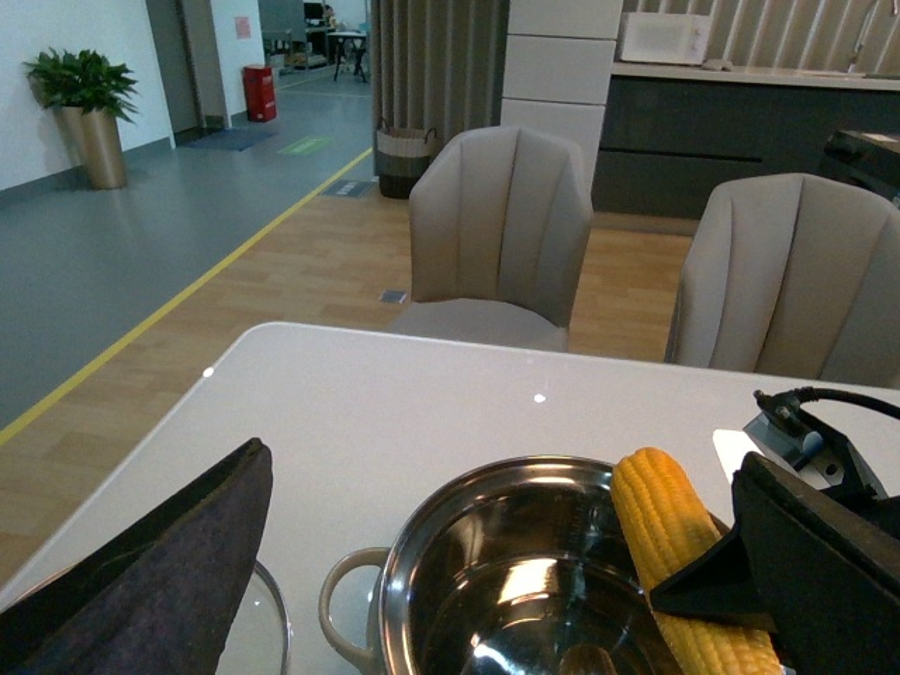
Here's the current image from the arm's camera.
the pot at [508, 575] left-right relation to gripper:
right
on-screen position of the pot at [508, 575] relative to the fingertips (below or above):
below
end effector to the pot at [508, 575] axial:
19.7 cm
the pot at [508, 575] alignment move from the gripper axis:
right by 3.5 cm and down by 28.6 cm
